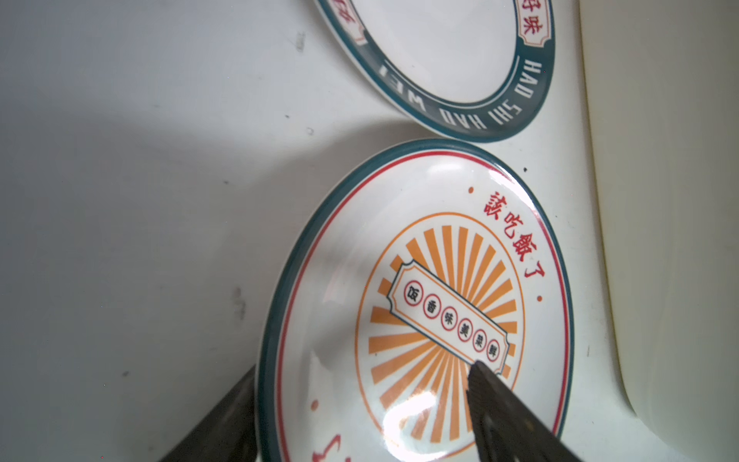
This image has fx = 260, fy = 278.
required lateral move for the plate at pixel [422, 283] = right
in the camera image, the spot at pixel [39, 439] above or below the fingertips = below
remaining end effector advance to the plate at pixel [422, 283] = 3.7 cm
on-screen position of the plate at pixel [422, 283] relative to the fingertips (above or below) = above
